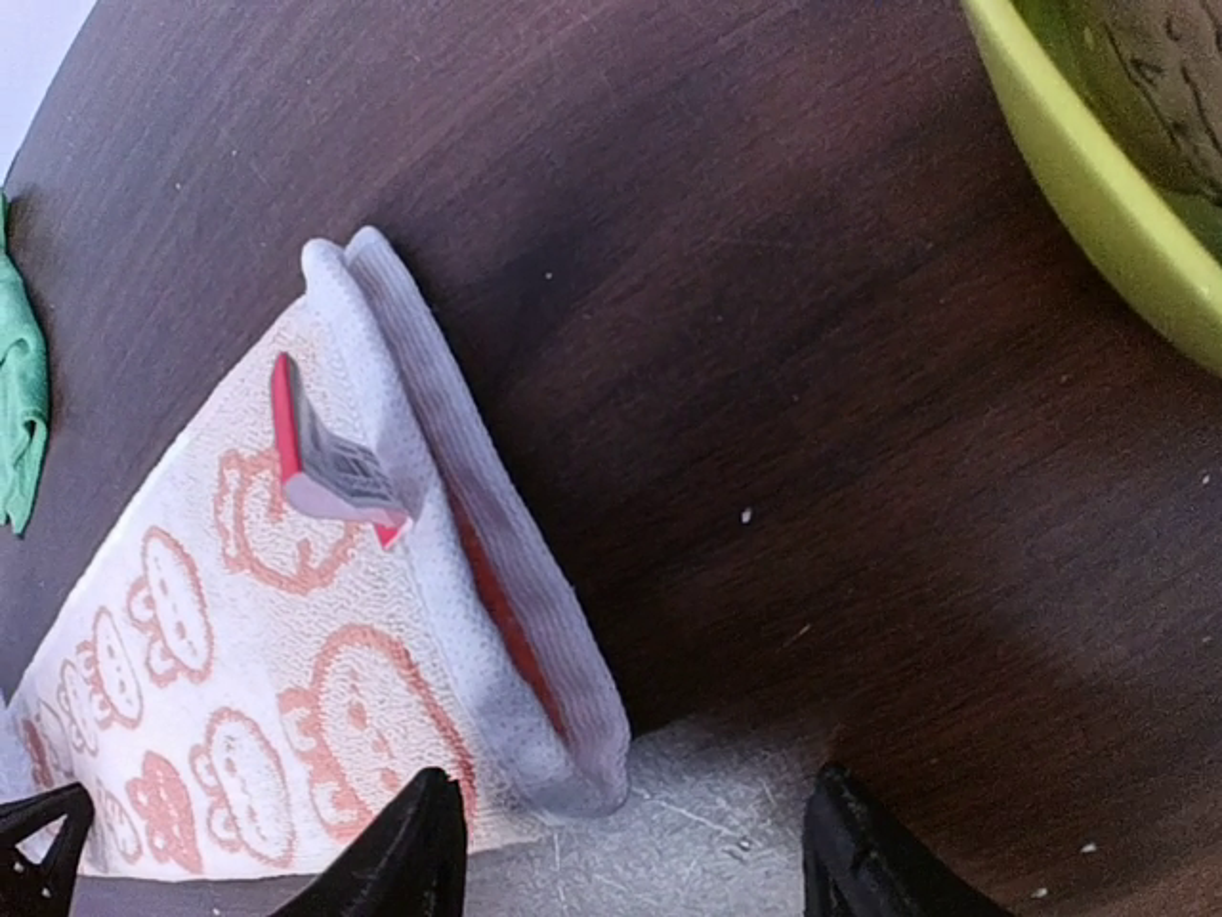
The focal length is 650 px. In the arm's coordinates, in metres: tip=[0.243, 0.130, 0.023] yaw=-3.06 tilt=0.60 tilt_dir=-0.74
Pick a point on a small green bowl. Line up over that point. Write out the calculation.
Small green bowl: at (1131, 228)
Going straight down, the gripper lands at: (666, 763)
Gap right in the picture: about 0.060 m
Gap up in the picture: about 0.071 m
Picture right, in the arm's axes = (cos(yaw), sin(yaw)) = (cos(-3.06), sin(-3.06)) = (-0.997, -0.082)
Picture up, in the arm's axes = (-sin(yaw), cos(yaw)) = (0.082, -0.997)
Move = gap right * picture right + gap up * picture up = 0.060 * (-0.997, -0.082) + 0.071 * (0.082, -0.997) = (-0.054, -0.076) m
New position = tip + move = (0.243, 0.130) + (-0.054, -0.076) = (0.189, 0.054) m
Distance to move = sqrt((-0.054)^2 + (-0.076)^2) = 0.093 m
Lined up before moving (within 0.02 m)? 0.093 >= 0.02, so no
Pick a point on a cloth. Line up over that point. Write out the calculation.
Cloth: at (249, 669)
Going straight down, the gripper lands at: (666, 763)
Gap right in the picture: about -0.111 m
Gap up in the picture: about 0.001 m
Picture right, in the arm's axes = (cos(yaw), sin(yaw)) = (cos(-3.06), sin(-3.06)) = (-0.997, -0.082)
Picture up, in the arm's axes = (-sin(yaw), cos(yaw)) = (0.082, -0.997)
Move = gap right * picture right + gap up * picture up = -0.111 * (-0.997, -0.082) + 0.001 * (0.082, -0.997) = (0.111, 0.008) m
New position = tip + move = (0.243, 0.130) + (0.111, 0.008) = (0.354, 0.138) m
Distance to move = sqrt(0.111^2 + 0.008^2) = 0.111 m
Lined up before moving (within 0.02 m)? 0.111 >= 0.02, so no
